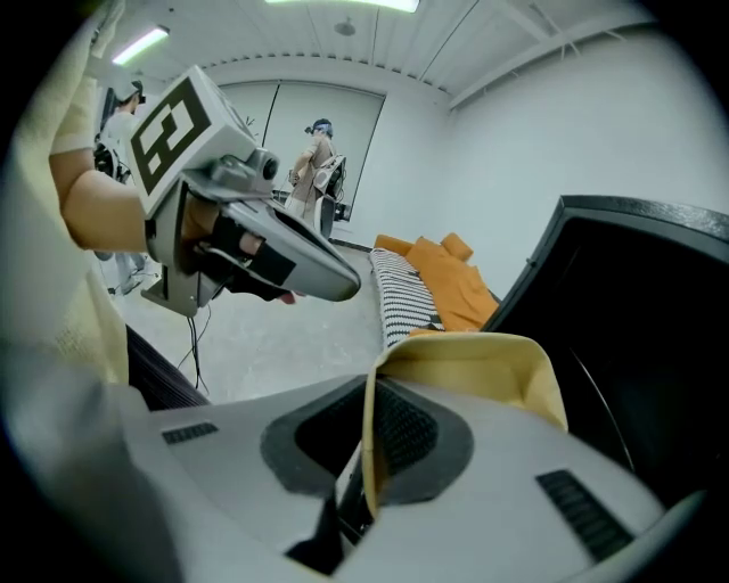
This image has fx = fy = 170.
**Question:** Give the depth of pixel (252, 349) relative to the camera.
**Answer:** about 87 cm

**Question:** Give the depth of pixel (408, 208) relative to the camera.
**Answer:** about 253 cm

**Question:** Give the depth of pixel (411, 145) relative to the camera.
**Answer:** about 208 cm

